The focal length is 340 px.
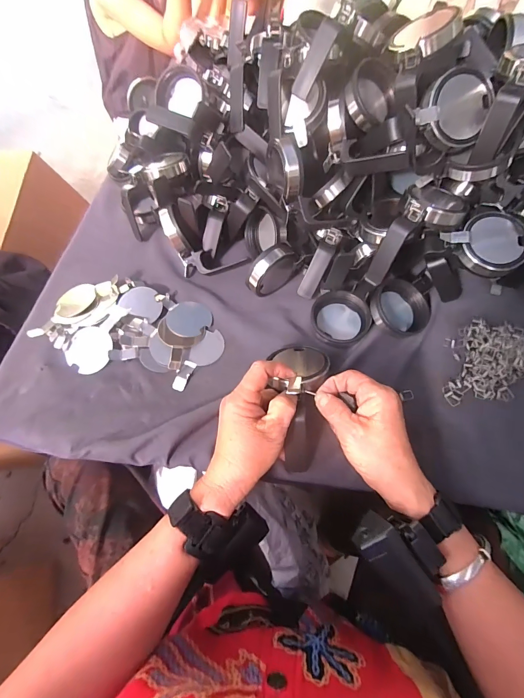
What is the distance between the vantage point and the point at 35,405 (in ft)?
1.23

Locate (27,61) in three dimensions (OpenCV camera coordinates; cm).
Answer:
(-114.4, -140.3, 164.0)

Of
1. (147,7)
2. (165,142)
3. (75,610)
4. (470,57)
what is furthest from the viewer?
(147,7)

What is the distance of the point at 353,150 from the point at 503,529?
0.70 m

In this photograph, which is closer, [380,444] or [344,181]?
[380,444]

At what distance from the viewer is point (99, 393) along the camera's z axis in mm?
383

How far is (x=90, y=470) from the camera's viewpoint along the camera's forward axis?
398 mm

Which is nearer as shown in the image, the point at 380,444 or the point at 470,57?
the point at 380,444

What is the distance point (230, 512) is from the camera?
285 mm

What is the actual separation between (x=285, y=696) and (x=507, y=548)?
0.60 m

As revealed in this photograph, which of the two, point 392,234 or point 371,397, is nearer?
point 371,397

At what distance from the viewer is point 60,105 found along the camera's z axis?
1.69 meters

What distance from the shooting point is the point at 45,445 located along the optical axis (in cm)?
35.5

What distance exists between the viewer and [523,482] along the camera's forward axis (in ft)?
1.08

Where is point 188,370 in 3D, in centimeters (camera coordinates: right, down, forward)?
(-8.7, 2.5, 39.7)

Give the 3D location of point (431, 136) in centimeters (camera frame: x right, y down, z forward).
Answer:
(17.7, -22.2, 35.0)

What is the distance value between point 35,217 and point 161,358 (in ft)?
1.85

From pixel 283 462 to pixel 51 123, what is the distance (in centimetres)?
207.6

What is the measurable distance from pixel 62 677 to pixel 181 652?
0.275 feet

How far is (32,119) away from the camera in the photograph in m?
1.61

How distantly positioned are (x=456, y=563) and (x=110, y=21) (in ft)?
3.65

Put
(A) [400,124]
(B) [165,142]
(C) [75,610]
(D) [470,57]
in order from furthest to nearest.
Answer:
(B) [165,142] > (D) [470,57] > (A) [400,124] > (C) [75,610]

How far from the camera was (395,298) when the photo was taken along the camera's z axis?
0.42 meters
